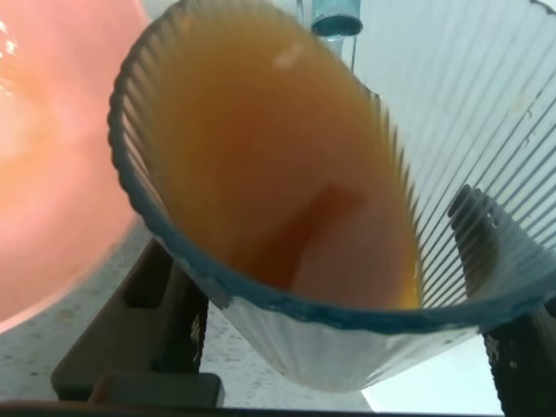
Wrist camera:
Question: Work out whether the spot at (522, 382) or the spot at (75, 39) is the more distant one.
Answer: the spot at (75, 39)

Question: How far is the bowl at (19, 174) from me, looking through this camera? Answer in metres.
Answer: 0.151 metres

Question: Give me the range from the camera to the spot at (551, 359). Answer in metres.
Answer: 0.068 metres

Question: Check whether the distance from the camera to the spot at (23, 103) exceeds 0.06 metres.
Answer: yep

